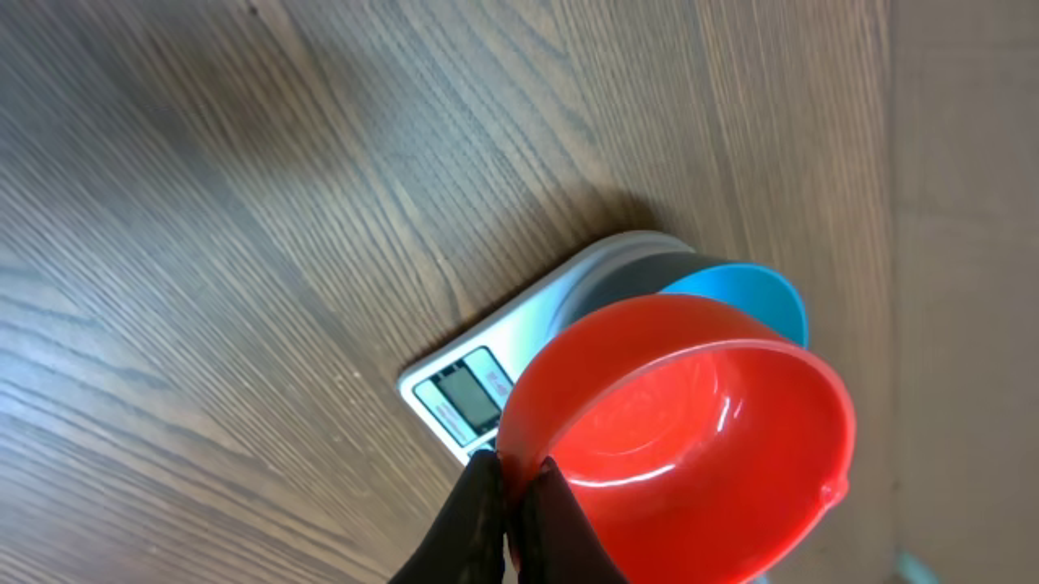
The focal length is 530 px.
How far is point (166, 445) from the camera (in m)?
0.297
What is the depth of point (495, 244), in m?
0.330
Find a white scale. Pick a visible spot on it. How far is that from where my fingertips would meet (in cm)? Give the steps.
Where the fingertips would meet: pixel (516, 480), depth ≈ 9.5 cm
White scale: pixel (456, 386), depth ≈ 33.9 cm
Ahead = object depth − fingertip depth = 33.9 − 9.5 = 24.4 cm
Right of the fingertips ≈ -4.1 cm
Down from the fingertips ≈ 2.6 cm
Distance = √(ahead² + right² + down²) = √(24.4² + (-4.1)² + 2.6²) = 24.9 cm
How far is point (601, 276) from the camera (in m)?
0.318
